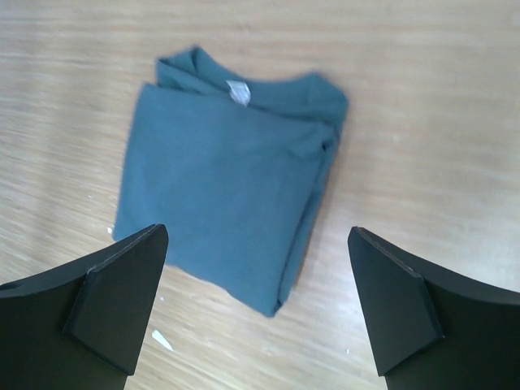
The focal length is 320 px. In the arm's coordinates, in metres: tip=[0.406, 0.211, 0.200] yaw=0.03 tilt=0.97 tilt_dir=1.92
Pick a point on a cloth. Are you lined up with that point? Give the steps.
Cloth: pixel (231, 174)
Where the gripper would land if lowered vertically: (334, 217)
Gap right in the picture: about -0.098 m
Gap up in the picture: about 0.043 m
Picture right, in the arm's axes = (cos(yaw), sin(yaw)) = (cos(0.03), sin(0.03)) = (1.000, 0.030)
Picture up, in the arm's axes = (-sin(yaw), cos(yaw)) = (-0.030, 1.000)
Move = gap right * picture right + gap up * picture up = -0.098 * (1.000, 0.030) + 0.043 * (-0.030, 1.000) = (-0.099, 0.040) m
Target = tip + move = (0.406, 0.211) + (-0.099, 0.040) = (0.307, 0.251) m
Length of the move = sqrt((-0.099)^2 + 0.040^2) = 0.107 m
Lined up (within 0.02 m)? 0.107 >= 0.02, so no
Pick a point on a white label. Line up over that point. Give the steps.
White label: pixel (239, 93)
Where the gripper would land if lowered vertically: (334, 217)
Gap right in the picture: about -0.098 m
Gap up in the picture: about 0.132 m
Picture right, in the arm's axes = (cos(yaw), sin(yaw)) = (cos(0.03), sin(0.03)) = (1.000, 0.030)
Picture up, in the arm's axes = (-sin(yaw), cos(yaw)) = (-0.030, 1.000)
Move = gap right * picture right + gap up * picture up = -0.098 * (1.000, 0.030) + 0.132 * (-0.030, 1.000) = (-0.102, 0.129) m
Target = tip + move = (0.406, 0.211) + (-0.102, 0.129) = (0.304, 0.340) m
Length of the move = sqrt((-0.102)^2 + 0.129^2) = 0.164 m
Lined up before moving (within 0.02 m)? 0.164 >= 0.02, so no
